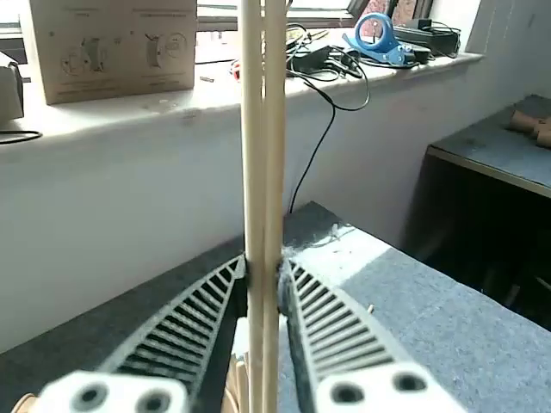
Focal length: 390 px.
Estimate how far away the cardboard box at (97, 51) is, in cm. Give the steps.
Real size ≈ 18.8 cm
Endpoints: (27, 51), (194, 51)
Size in the image = 194 - 27 = 167 px
Distance = focal length · real size / size in the image = 390 · 18.8 / 167 = 43.9 cm
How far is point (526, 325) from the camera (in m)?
0.54
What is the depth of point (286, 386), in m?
0.44
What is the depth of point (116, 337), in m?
0.48
